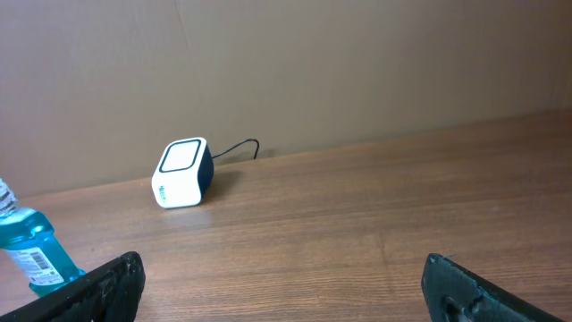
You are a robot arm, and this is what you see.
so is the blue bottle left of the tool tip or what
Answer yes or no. Yes
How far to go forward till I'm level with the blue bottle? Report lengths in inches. 7 inches
